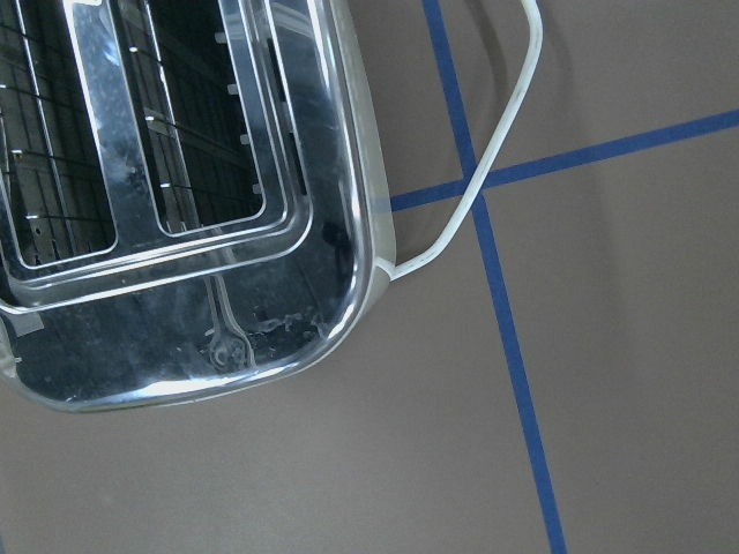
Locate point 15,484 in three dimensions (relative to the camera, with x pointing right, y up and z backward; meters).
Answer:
(-0.258, -0.150, -0.389)

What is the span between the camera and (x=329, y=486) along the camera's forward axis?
0.367m

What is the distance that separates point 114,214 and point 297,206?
0.063 m

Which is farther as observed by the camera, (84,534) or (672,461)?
(84,534)

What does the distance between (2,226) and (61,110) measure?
68mm

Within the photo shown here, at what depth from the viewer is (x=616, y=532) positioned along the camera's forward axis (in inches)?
13.78

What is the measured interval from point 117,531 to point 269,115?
34.9cm

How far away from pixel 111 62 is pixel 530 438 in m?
0.312

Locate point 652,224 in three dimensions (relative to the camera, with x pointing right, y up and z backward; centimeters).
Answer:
(17.6, 3.4, -33.3)

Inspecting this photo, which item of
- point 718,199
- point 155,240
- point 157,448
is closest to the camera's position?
point 155,240

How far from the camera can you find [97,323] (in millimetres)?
183

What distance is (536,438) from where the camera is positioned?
35.0cm

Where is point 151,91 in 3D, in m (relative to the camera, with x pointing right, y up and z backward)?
(-0.080, 0.069, -0.197)

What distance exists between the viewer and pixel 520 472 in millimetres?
353

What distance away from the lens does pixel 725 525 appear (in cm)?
34.3

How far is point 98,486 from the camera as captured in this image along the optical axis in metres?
0.383

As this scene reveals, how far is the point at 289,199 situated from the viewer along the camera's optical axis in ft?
0.571

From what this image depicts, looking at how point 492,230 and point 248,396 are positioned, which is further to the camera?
point 248,396

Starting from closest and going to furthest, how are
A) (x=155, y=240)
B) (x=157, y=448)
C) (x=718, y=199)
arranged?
1. (x=155, y=240)
2. (x=718, y=199)
3. (x=157, y=448)

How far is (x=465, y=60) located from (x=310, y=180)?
0.211m

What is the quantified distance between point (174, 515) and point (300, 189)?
307 millimetres

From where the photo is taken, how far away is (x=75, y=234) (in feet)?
0.719

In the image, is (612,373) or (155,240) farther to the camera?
(612,373)
